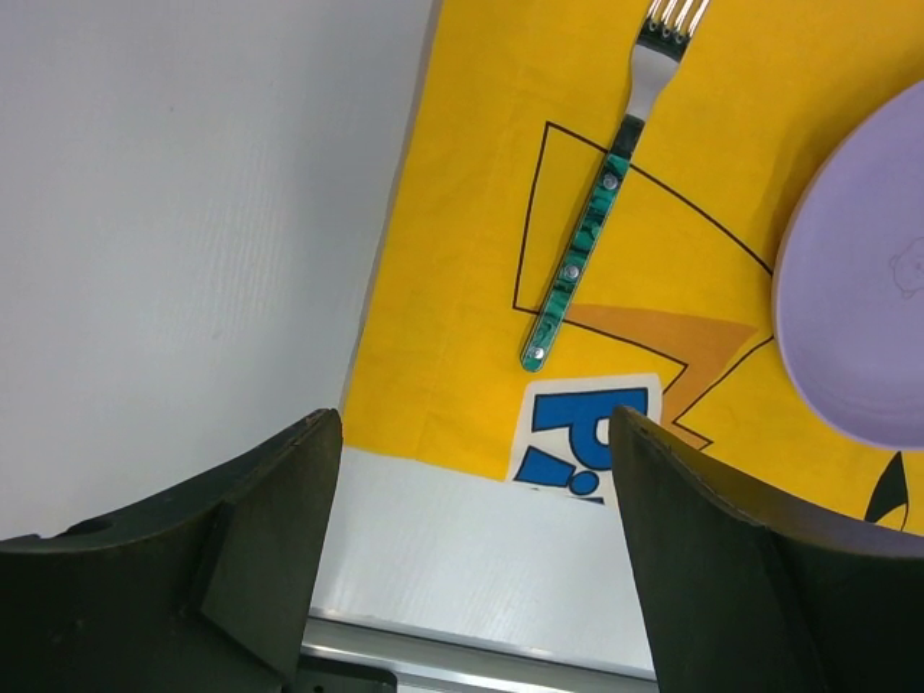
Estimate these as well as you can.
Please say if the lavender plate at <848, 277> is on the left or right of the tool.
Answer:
right
